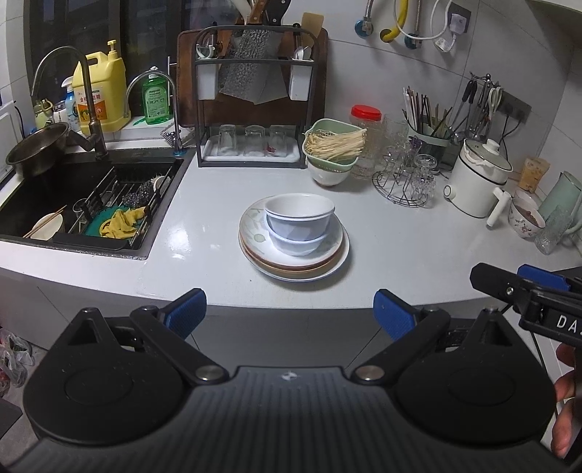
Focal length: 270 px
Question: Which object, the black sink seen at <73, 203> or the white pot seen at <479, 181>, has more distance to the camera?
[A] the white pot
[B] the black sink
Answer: B

